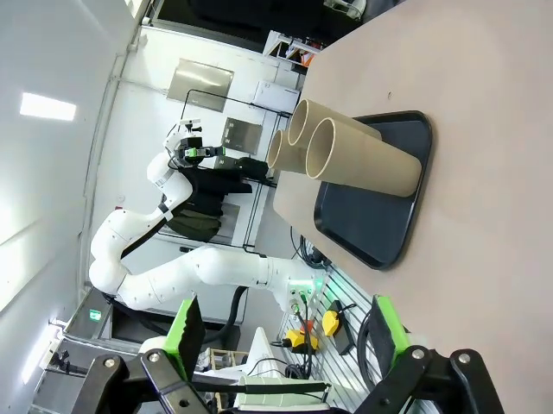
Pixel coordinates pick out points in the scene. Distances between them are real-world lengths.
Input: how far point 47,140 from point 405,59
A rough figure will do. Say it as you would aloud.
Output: Eleven feet
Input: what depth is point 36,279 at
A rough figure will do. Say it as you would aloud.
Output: Nine feet
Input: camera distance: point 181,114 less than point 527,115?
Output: No
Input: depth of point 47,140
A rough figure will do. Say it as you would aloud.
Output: Eight feet
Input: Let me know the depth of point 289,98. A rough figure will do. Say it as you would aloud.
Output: Thirteen feet
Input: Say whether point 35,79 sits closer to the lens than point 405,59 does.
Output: No
